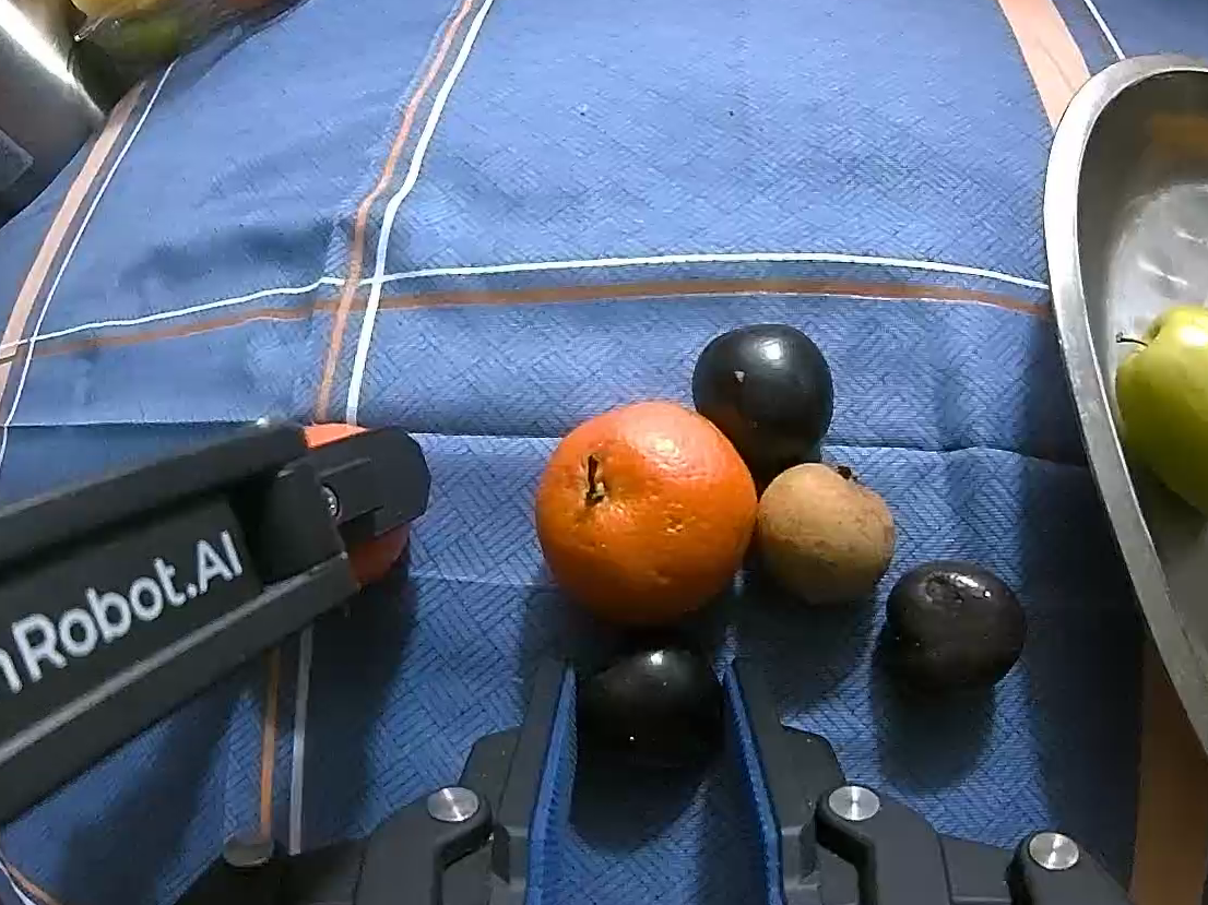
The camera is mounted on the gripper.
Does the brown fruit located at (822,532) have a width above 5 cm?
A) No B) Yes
A) No
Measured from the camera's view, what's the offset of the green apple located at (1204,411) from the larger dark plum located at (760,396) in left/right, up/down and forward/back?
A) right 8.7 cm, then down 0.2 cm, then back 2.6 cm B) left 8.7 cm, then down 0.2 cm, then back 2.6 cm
A) right 8.7 cm, then down 0.2 cm, then back 2.6 cm
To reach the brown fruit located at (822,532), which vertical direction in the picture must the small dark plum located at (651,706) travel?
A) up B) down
A) up
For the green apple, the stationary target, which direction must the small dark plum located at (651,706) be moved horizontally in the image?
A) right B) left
A) right
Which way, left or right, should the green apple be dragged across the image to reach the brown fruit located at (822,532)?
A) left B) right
A) left
